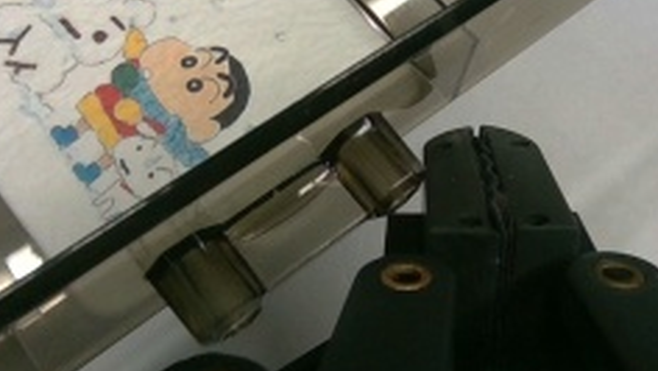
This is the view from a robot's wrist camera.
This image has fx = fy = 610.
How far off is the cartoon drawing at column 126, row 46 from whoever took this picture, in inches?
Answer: 3.7 inches
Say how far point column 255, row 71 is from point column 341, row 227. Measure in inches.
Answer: 1.2 inches
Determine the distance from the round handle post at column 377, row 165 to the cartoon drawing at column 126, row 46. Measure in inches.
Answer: 1.8 inches
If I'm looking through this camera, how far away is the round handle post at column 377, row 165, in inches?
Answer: 3.0 inches
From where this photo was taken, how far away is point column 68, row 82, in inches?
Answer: 3.7 inches
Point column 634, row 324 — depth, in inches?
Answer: 2.4 inches
